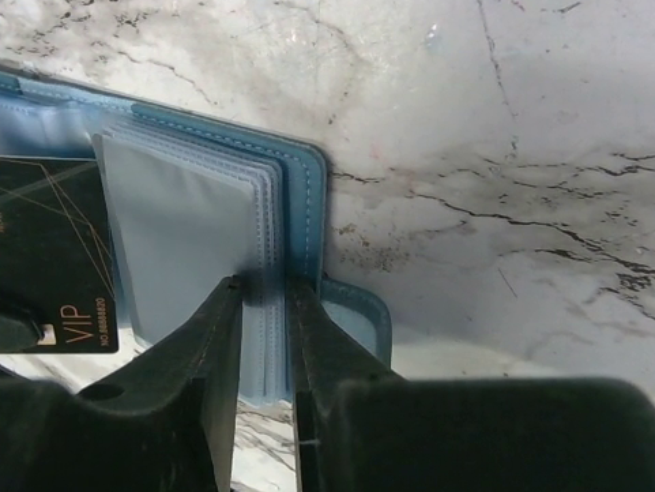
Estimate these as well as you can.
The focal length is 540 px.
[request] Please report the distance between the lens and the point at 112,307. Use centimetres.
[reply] 18.7 cm
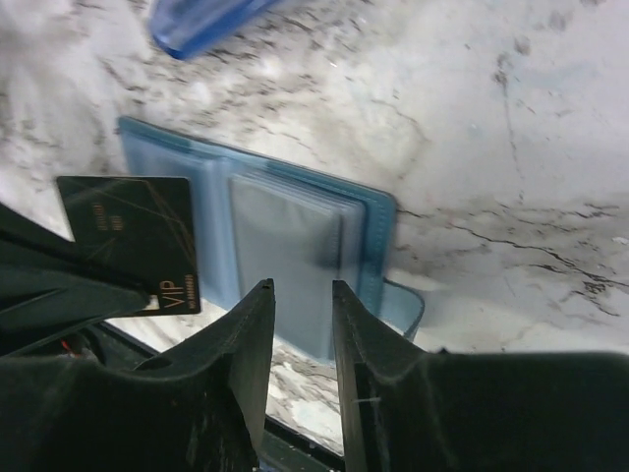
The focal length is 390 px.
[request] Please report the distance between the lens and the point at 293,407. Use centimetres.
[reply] 26.7 cm
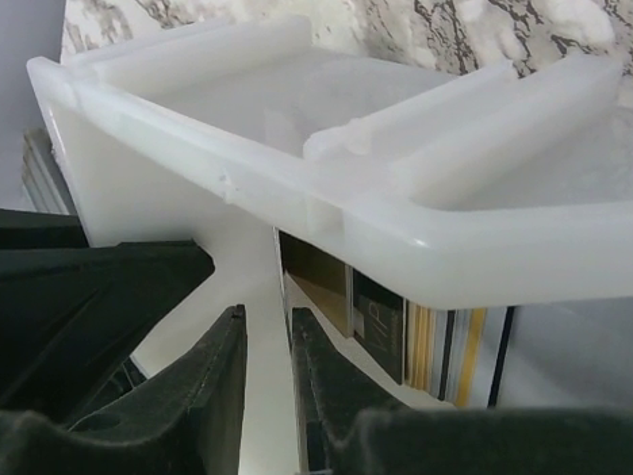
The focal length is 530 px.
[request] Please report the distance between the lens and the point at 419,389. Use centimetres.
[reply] 17.5 cm
